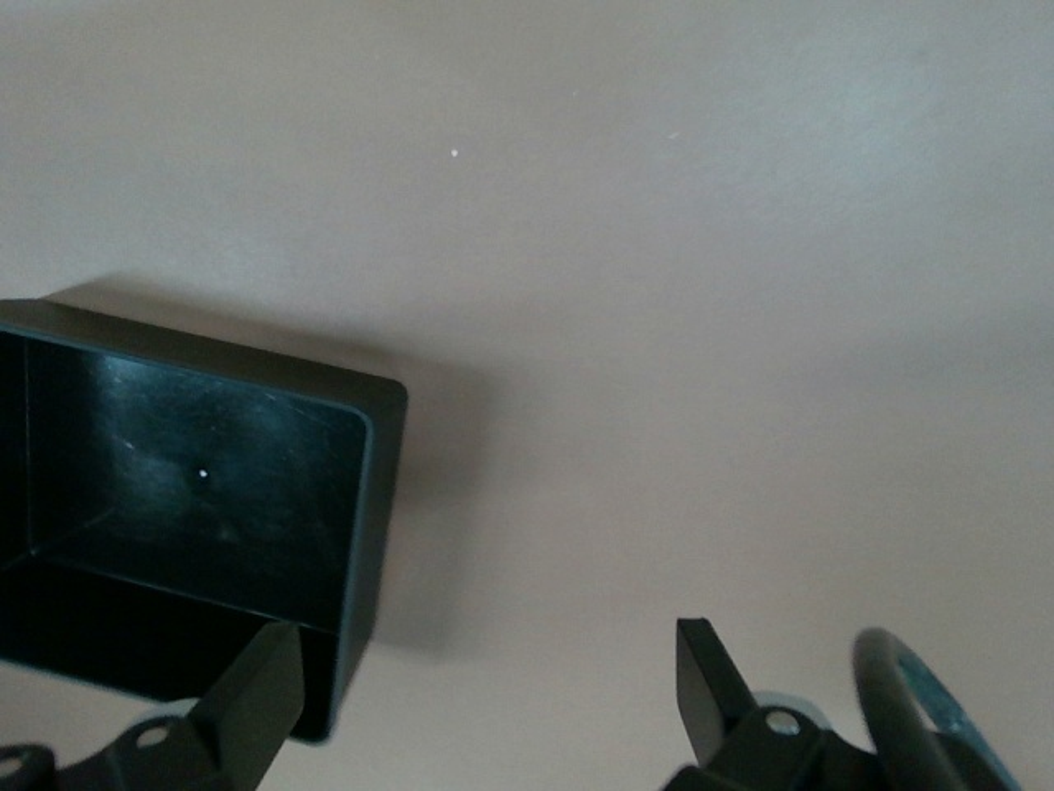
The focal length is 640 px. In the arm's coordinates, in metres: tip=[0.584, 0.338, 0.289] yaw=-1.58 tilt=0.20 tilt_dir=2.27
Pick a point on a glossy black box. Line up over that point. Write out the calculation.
Glossy black box: pixel (200, 485)
Going straight down, the gripper lands at: (573, 383)
Gap right in the picture ~ -0.286 m
Gap up in the picture ~ -0.084 m
Picture right, in the arm's axes = (cos(yaw), sin(yaw)) = (cos(-1.58), sin(-1.58)) = (-0.009, -1.000)
Picture up, in the arm's axes = (-sin(yaw), cos(yaw)) = (1.000, -0.009)
Move = gap right * picture right + gap up * picture up = -0.286 * (-0.009, -1.000) + (-0.084) * (1.000, -0.009) = (-0.081, 0.287) m
Goal = tip + move = (0.584, 0.338) + (-0.081, 0.287) = (0.503, 0.625) m
Distance to move = sqrt((-0.081)**2 + 0.287**2) = 0.298 m
Lined up before moving (within 0.02 m)? 0.298 >= 0.02, so no
